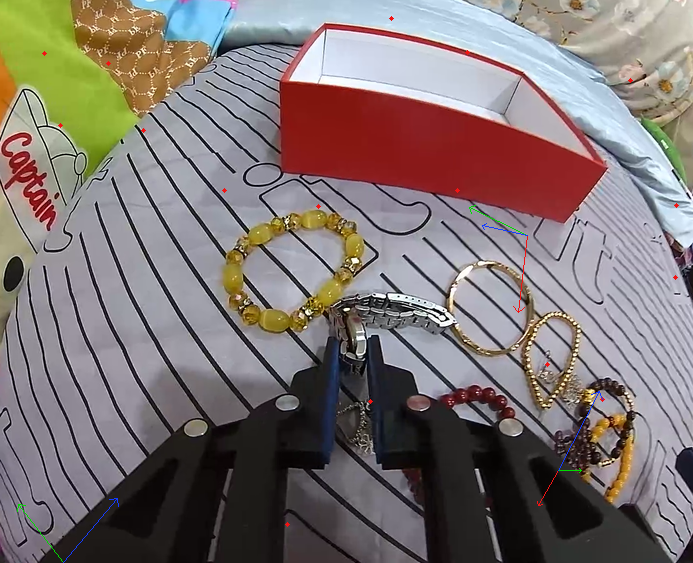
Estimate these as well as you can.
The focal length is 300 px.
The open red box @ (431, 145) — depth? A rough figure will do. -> 16 centimetres
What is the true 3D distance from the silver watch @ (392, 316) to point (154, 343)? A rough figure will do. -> 12 centimetres
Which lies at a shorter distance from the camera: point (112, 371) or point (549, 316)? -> point (112, 371)
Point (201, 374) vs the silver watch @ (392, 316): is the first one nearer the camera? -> yep
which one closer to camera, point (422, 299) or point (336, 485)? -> point (336, 485)
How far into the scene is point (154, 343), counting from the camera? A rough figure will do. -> 12 centimetres
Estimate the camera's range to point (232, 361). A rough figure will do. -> 13 centimetres
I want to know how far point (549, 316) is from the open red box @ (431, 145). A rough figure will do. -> 13 centimetres
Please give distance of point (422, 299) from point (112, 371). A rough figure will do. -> 16 centimetres
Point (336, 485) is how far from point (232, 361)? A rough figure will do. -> 7 centimetres
